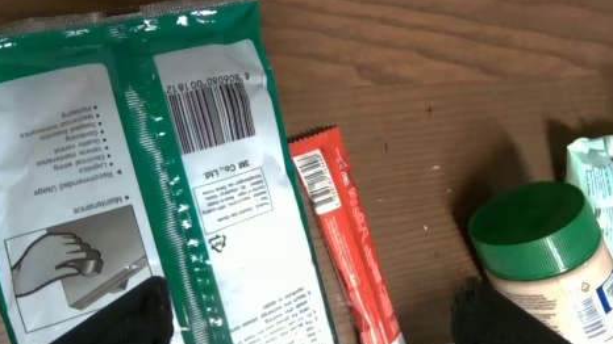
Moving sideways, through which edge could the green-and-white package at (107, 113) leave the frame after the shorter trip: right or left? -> left
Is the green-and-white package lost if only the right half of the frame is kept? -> yes
